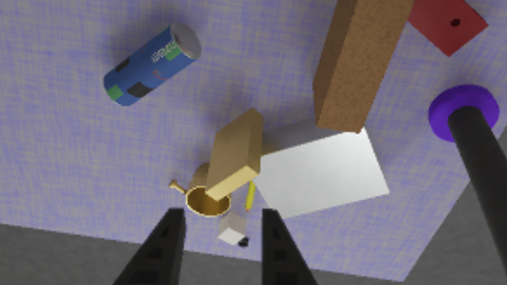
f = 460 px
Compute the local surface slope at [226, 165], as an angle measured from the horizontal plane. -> 89 degrees
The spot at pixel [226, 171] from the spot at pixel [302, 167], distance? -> 0.12 m
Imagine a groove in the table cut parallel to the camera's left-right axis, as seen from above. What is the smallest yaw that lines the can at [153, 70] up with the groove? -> 38 degrees
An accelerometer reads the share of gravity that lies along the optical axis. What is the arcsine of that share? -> 48 degrees
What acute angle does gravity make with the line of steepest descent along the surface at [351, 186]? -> 90 degrees
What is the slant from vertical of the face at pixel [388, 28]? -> 90 degrees
